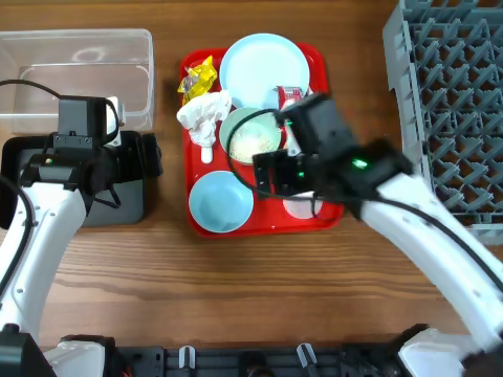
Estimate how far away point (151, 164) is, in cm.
74.3
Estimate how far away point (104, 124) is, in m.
0.640
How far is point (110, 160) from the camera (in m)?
0.673
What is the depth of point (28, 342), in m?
0.404
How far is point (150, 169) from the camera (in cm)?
74.4
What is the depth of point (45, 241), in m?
0.483
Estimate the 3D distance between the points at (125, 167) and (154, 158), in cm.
4.7
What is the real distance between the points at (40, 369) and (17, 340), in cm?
4.6
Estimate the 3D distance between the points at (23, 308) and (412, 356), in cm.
49.4
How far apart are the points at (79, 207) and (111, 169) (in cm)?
14.1
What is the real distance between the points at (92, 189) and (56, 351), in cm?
21.0
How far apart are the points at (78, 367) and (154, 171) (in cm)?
29.8
